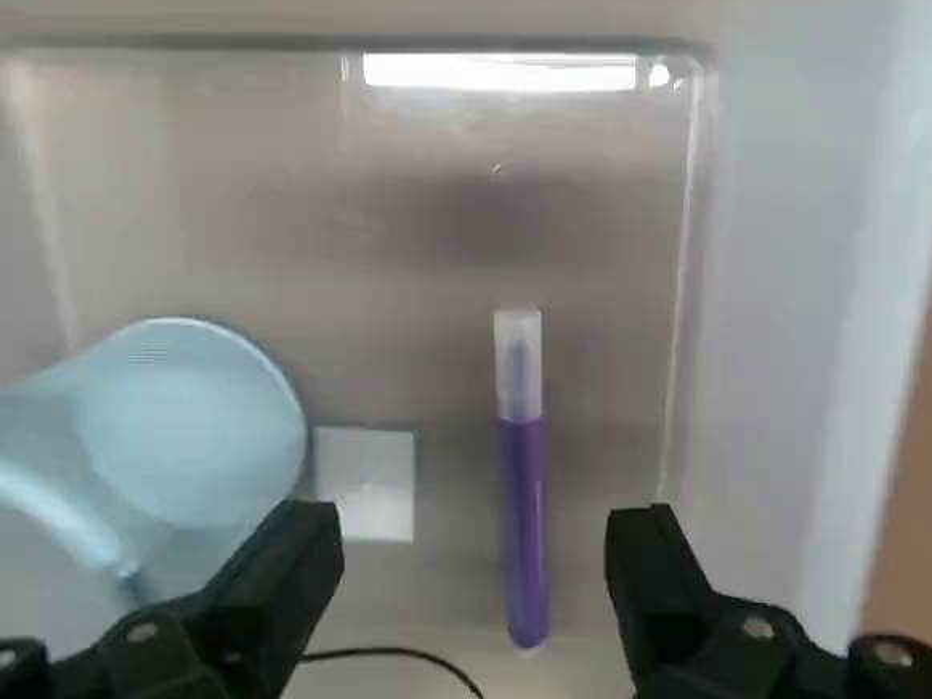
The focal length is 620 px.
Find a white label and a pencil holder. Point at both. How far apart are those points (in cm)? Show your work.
White label: at (363, 484), depth ≈ 22.9 cm
Pencil holder: at (161, 444), depth ≈ 22.7 cm
Offset across the image ≈ 7.6 cm
Depth offset = 22.9 - 22.7 = 0.2 cm
Straight-line distance = sqrt(offset across the image^2 + depth offset^2) = sqrt(7.6^2 + 0.2^2) = 7.6 cm
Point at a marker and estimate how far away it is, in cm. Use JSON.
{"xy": [522, 473], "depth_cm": 22.5}
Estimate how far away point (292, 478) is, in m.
0.229
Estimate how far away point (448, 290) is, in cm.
20.9
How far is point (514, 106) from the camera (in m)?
0.193
